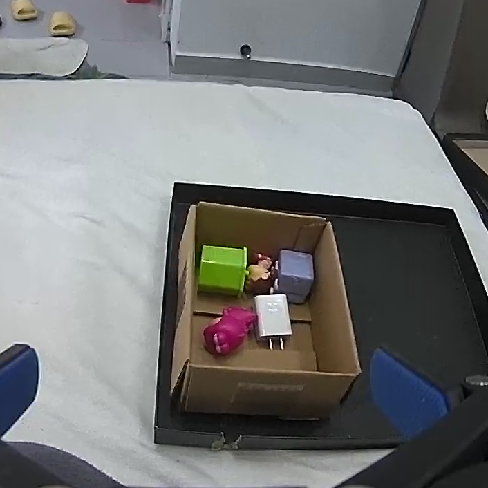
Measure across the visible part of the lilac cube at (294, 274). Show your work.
Actual size: about 5.8 cm
Endpoints: (290, 302), (299, 252)
Size in the image = sqrt((299 - 290)^2 + (302 - 252)^2) = 51 px
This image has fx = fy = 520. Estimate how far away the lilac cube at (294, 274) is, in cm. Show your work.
Distance = focal length * actual size / size in the image = 520 * 5.8 / 51 = 59.1 cm
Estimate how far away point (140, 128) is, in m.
0.818
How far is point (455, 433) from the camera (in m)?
0.073
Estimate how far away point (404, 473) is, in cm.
6.4
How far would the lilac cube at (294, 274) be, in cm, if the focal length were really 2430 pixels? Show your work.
Distance = focal length * actual size / size in the image = 2430 * 5.8 / 51 = 276.4 cm
